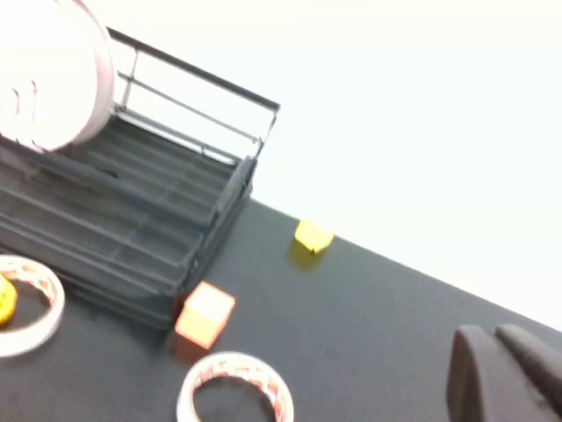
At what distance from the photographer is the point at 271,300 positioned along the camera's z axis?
1.881ft

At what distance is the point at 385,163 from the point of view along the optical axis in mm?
672

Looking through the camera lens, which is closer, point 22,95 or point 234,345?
point 234,345

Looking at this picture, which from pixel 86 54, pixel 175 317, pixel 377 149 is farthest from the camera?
pixel 377 149

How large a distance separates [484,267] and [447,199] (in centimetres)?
11.5

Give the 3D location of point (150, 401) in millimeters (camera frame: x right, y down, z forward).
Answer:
(-103, 143, 429)

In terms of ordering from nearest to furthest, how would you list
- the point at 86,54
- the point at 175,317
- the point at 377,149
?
the point at 175,317 < the point at 86,54 < the point at 377,149

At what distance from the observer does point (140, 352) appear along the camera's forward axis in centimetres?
46.2

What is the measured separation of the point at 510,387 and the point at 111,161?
59.8cm

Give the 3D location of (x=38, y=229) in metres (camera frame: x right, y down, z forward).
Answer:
(-0.224, 0.006, 0.498)

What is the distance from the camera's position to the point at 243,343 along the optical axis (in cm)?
51.2

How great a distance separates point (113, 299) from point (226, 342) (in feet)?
0.363

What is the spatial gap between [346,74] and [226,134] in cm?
17.9

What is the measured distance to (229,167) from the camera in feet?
2.342

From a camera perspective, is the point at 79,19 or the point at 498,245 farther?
the point at 498,245

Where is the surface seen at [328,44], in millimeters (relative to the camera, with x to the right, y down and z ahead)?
(57, -204, 613)

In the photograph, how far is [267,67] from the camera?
641 millimetres

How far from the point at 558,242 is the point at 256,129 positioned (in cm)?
40.7

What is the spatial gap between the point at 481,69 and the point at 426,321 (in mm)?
296

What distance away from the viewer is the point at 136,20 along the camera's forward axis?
65.0 cm

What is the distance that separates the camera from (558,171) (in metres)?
0.629

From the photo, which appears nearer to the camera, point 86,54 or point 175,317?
point 175,317

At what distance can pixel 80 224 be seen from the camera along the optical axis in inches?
20.64
